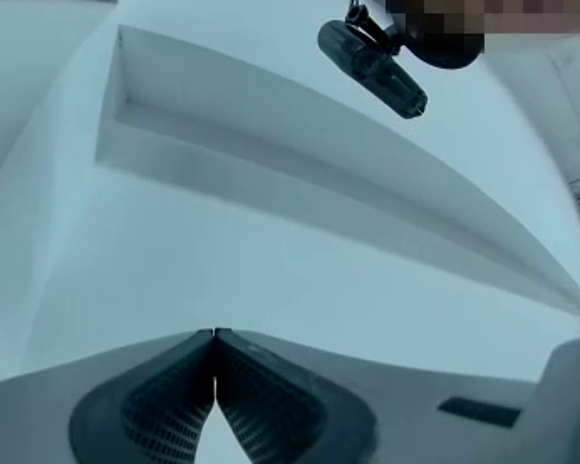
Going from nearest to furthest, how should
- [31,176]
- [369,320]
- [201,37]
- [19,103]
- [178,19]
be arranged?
[19,103] → [31,176] → [178,19] → [201,37] → [369,320]

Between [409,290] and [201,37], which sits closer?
[201,37]

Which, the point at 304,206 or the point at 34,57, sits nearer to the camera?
the point at 34,57

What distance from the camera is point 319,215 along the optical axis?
1.452 feet

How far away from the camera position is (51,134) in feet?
0.494

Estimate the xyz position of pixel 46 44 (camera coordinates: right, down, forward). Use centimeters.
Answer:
(-19.7, -16.5, 11.4)

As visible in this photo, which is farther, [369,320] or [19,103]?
[369,320]

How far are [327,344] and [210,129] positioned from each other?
394 mm

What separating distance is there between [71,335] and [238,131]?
0.394 meters

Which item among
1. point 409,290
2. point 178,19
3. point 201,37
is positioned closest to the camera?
point 178,19

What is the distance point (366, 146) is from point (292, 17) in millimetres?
306

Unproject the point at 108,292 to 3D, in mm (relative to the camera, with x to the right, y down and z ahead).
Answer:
(-221, 83, 258)

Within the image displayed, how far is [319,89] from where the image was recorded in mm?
406

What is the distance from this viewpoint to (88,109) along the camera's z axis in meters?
0.206

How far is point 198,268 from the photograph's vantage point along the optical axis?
325 mm

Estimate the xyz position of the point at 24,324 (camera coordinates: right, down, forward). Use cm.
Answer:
(-28.0, 11.5, 17.2)

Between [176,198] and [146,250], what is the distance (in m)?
0.085

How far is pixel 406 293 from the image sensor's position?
1.711 ft

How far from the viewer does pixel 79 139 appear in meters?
0.210

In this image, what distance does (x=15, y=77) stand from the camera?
0.326ft

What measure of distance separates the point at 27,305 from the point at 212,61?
0.442 m

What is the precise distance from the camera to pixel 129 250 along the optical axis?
0.281m

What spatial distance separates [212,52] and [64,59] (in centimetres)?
25.8
